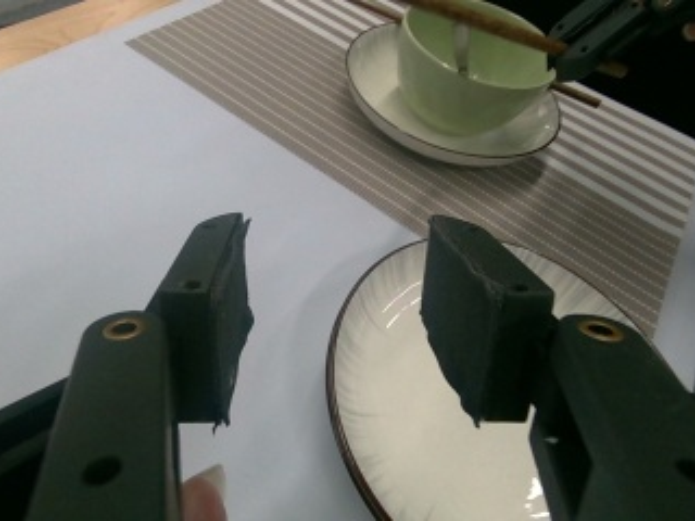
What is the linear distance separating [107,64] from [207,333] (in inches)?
14.43

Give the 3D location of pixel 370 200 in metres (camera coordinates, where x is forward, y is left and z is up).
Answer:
(0.333, -0.015, 0.042)

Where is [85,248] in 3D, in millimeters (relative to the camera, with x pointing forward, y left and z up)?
(257, 151, 7)

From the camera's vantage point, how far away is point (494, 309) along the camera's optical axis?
80 mm

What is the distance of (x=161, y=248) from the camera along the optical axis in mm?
269

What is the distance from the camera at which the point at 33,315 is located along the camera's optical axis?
22.7 cm

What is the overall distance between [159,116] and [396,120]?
18.4 cm

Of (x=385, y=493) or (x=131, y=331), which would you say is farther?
(x=385, y=493)

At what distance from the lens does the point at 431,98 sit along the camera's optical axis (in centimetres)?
34.9

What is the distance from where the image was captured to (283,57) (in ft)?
1.354

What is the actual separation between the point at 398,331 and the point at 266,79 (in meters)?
0.250

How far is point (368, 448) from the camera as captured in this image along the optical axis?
0.694ft

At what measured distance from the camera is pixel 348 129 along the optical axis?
14.71 inches

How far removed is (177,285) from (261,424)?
0.168 meters

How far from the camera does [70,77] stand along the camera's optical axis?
0.336 metres

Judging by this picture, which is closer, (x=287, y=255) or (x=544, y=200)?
(x=287, y=255)

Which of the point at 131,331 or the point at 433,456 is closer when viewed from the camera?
the point at 131,331

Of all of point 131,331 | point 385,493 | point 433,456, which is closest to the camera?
point 131,331

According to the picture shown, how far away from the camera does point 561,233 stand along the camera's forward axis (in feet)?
1.178

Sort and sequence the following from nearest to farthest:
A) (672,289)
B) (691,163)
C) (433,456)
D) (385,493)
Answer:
(385,493) → (433,456) → (672,289) → (691,163)

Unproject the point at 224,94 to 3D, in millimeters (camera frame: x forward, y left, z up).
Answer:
(364, 98, 132)

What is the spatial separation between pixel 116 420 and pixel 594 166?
447 mm

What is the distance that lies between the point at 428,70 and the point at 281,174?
4.95 inches
